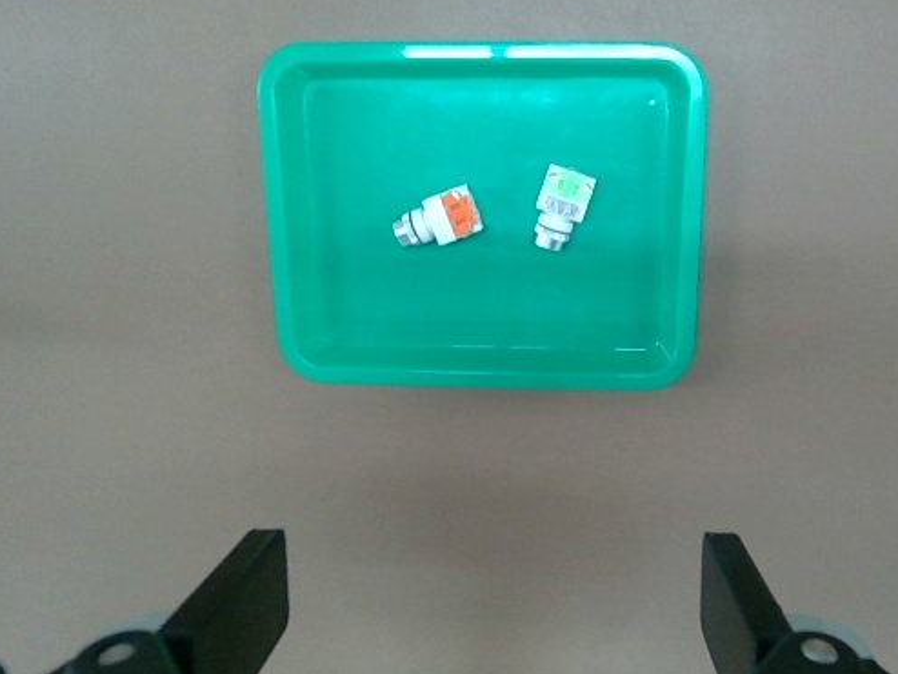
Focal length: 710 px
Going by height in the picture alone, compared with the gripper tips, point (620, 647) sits lower.
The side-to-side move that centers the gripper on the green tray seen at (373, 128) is 123 mm left.
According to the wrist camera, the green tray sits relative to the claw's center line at 149 mm up.
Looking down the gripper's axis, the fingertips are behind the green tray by 403 mm.
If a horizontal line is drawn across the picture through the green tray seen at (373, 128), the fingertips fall below it.
